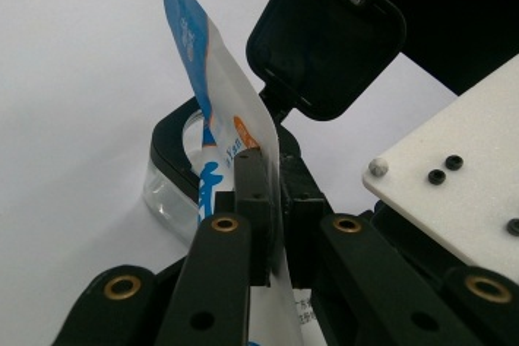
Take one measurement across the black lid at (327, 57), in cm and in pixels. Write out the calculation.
Actual size ≈ 8.3 cm
Edge pixels: (247, 57), (394, 57)
Size in pixels = 394 - 247 = 147 px
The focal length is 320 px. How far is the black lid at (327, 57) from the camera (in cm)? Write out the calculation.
Distance from the camera = focal length · actual size / size in pixels = 320 · 8.3 / 147 = 18.1 cm
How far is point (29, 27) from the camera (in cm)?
27.6
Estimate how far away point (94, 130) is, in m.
0.248
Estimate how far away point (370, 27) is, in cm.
15.9
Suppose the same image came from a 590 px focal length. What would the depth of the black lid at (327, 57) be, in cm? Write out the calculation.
Distance from the camera = focal length · actual size / size in pixels = 590 · 8.3 / 147 = 33.3 cm
